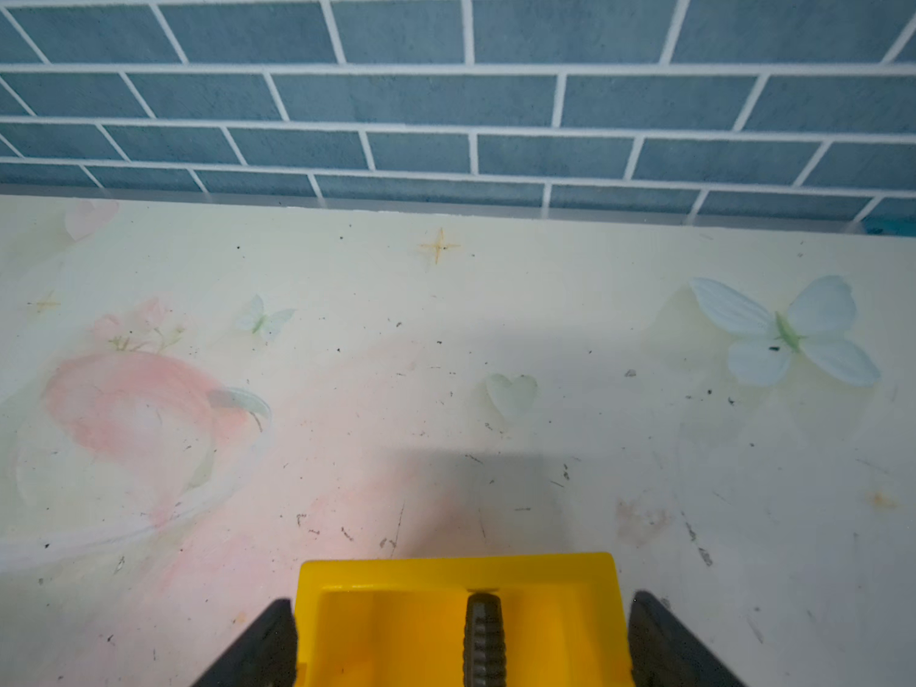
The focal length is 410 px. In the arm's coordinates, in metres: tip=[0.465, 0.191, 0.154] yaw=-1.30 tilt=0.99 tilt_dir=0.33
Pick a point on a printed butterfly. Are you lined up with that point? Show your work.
Printed butterfly: at (821, 314)
Going straight down, the gripper lands at: (466, 612)
Offset right in the image ≈ 0.243 m
Offset up in the image ≈ 0.164 m
Image right, in the arm's axes = (cos(yaw), sin(yaw)) = (cos(-1.30), sin(-1.30)) = (0.267, -0.964)
Image up, in the arm's axes = (-sin(yaw), cos(yaw)) = (0.964, 0.267)
Move = offset right * image right + offset up * image up = 0.243 * (0.267, -0.964) + 0.164 * (0.964, 0.267) = (0.223, -0.190) m
Goal = tip + move = (0.465, 0.191) + (0.223, -0.190) = (0.688, 0.001) m
Length of the move = sqrt(0.223^2 + (-0.190)^2) = 0.293 m
Lined up (within 0.02 m)? 0.293 >= 0.02, so no
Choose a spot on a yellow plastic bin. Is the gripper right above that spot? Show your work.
Yellow plastic bin: at (370, 679)
Going straight down, the gripper lands at: (466, 612)
Offset right in the image ≈ -0.049 m
Offset up in the image ≈ -0.025 m
Image right, in the arm's axes = (cos(yaw), sin(yaw)) = (cos(-1.30), sin(-1.30)) = (0.267, -0.964)
Image up, in the arm's axes = (-sin(yaw), cos(yaw)) = (0.964, 0.267)
Move = offset right * image right + offset up * image up = -0.049 * (0.267, -0.964) + (-0.025) * (0.964, 0.267) = (-0.037, 0.041) m
Goal = tip + move = (0.465, 0.191) + (-0.037, 0.041) = (0.428, 0.232) m
Length of the move = sqrt((-0.037)^2 + 0.041^2) = 0.055 m
Lined up (within 0.02 m)? 0.055 >= 0.02, so no
